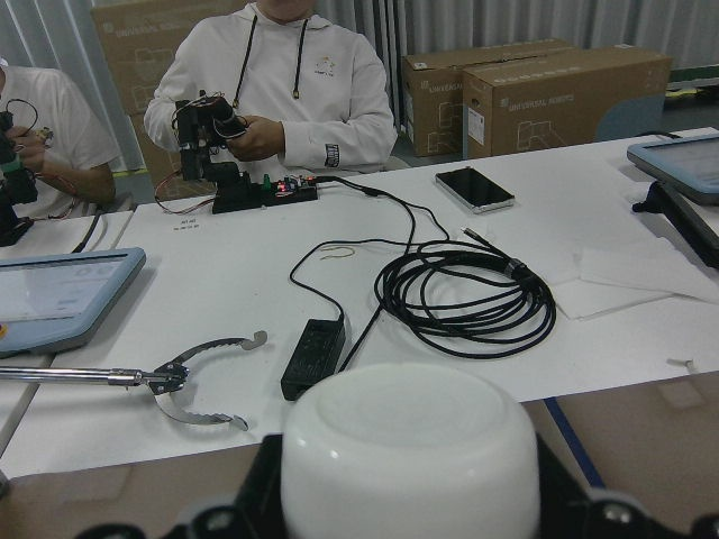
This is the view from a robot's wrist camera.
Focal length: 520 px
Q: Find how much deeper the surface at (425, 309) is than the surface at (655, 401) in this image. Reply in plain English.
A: The surface at (425, 309) sits deeper in the scene than the surface at (655, 401), by 214 mm.
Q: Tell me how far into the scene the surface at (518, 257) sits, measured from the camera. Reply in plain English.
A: Looking through the camera, the surface at (518, 257) is about 748 mm away.
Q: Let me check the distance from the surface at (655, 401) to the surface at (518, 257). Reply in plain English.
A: Between the surface at (655, 401) and the surface at (518, 257), the distance is 345 mm.
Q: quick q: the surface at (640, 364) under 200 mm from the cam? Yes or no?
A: no
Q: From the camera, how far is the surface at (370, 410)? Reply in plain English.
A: In this image, the depth of the surface at (370, 410) is roughly 121 mm.
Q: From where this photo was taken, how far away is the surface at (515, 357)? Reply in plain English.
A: From the viewpoint of this photo, the surface at (515, 357) is 589 mm away.
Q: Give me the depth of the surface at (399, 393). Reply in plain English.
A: The photo places the surface at (399, 393) at a depth of 128 mm.
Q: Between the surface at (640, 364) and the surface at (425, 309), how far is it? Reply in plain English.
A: The estimated distance from the surface at (640, 364) to the surface at (425, 309) is 242 mm.
